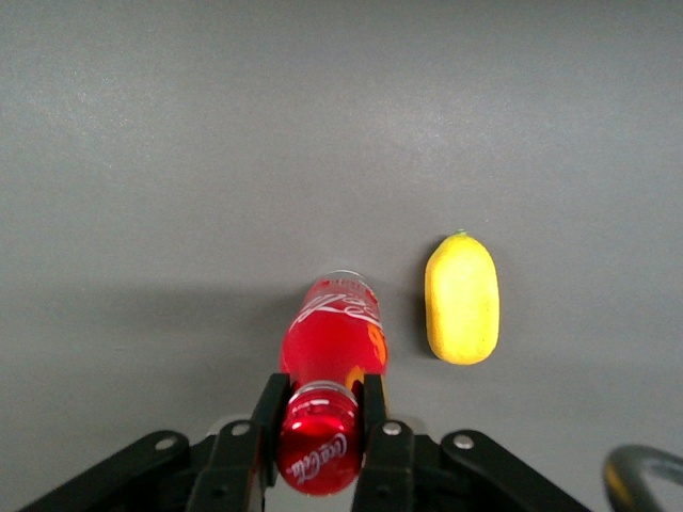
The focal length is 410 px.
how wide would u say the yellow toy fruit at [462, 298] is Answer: 4.5 cm
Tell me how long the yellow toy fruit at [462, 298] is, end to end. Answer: 8.6 cm
